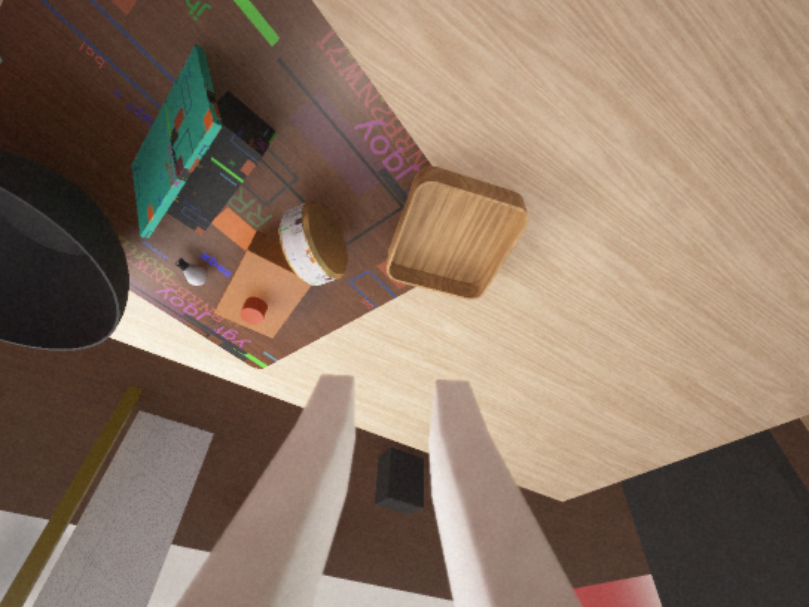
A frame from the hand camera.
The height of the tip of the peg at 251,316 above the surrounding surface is 2.0 cm.
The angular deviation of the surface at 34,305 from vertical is 28°.
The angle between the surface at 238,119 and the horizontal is 90°.
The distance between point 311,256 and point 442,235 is 15.7 cm.
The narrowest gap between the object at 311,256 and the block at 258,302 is 2.1 cm.
